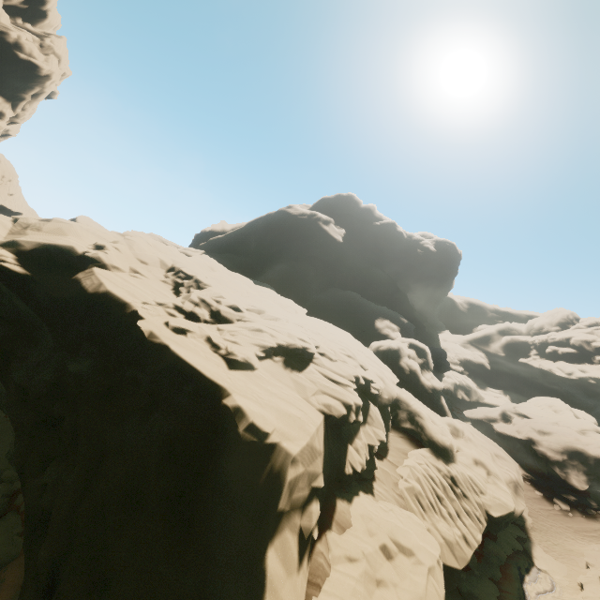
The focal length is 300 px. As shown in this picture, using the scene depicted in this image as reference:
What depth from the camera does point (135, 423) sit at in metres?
11.4

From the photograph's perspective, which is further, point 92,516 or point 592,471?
point 592,471

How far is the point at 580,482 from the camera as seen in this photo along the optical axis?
29.0m

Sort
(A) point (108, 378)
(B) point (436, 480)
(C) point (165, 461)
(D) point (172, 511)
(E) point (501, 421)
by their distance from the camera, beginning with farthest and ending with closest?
(E) point (501, 421) → (B) point (436, 480) → (A) point (108, 378) → (C) point (165, 461) → (D) point (172, 511)

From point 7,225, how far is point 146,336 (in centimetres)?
1223

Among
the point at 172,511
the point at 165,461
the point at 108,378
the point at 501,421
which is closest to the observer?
the point at 172,511

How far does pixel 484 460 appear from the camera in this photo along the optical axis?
23.1m

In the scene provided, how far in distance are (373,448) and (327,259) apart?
38224mm

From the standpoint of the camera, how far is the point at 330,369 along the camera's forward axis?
671 inches

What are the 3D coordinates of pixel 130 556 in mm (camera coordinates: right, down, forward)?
(-4609, 6984, 8172)

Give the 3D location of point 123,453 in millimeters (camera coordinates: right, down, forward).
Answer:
(-6144, 5329, 10430)

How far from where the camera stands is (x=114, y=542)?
8.45m

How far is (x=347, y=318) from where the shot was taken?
143 ft

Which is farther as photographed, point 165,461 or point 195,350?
point 195,350

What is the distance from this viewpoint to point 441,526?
16.7 metres

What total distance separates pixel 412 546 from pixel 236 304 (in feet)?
48.0

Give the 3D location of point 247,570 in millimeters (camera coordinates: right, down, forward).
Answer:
(-1495, 7769, 8617)

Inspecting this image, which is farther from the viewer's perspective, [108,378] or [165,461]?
[108,378]

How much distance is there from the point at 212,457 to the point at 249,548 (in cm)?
280

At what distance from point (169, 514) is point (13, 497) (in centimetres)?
1349

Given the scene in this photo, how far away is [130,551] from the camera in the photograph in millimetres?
8258

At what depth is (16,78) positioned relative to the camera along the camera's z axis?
4559 cm

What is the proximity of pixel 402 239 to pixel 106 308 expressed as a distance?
192ft
